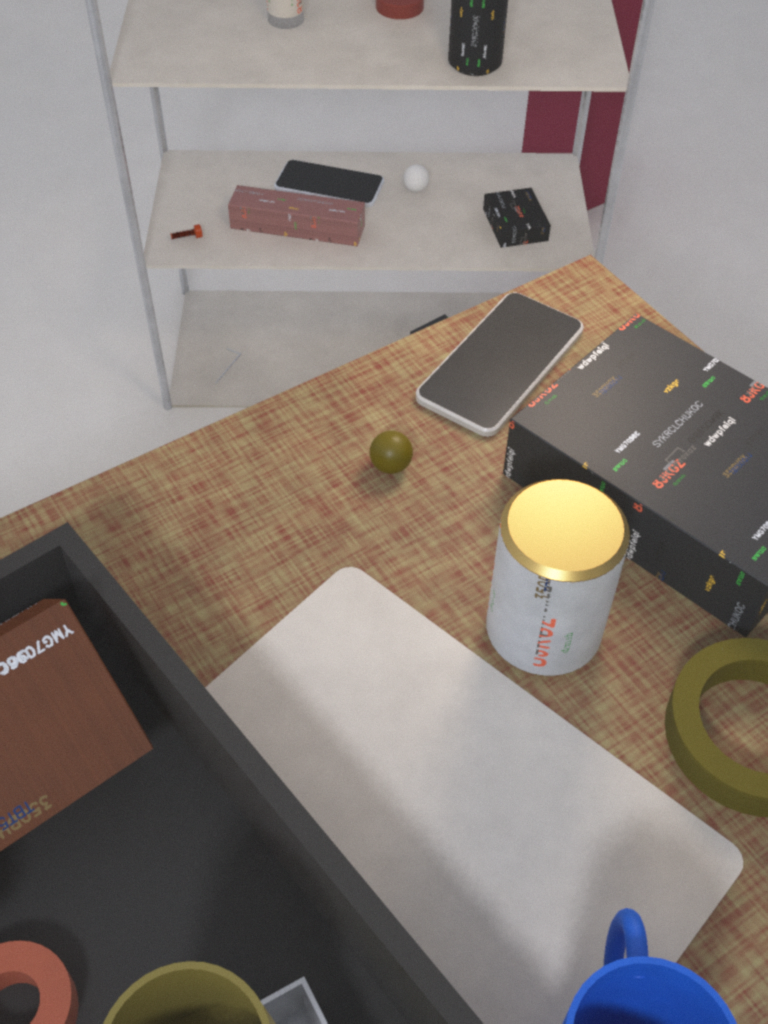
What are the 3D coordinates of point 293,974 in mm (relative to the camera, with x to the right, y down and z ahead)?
(-48, 243, 619)

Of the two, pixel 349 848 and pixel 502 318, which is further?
pixel 502 318

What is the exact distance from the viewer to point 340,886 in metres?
0.576

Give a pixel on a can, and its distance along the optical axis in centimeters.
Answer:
(555,575), 65.3 centimeters

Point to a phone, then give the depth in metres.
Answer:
(499, 364), 0.898 metres

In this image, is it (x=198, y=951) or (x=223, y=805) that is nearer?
(x=198, y=951)

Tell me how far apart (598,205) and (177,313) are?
804mm

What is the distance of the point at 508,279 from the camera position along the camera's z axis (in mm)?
2057

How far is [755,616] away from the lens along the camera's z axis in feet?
2.417

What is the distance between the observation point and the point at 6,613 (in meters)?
0.711

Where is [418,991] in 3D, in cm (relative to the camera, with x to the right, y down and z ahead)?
(1.6, 22.4, 55.1)

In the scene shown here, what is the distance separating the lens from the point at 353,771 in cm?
69.5

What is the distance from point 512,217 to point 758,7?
4.536 feet

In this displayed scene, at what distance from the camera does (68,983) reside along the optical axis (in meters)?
0.597

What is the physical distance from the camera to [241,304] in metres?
2.001

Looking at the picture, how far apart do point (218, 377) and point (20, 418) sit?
31.4cm

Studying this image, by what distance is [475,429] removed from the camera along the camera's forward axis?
0.861 meters

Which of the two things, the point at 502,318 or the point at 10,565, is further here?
the point at 502,318

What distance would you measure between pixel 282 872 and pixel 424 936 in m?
0.085
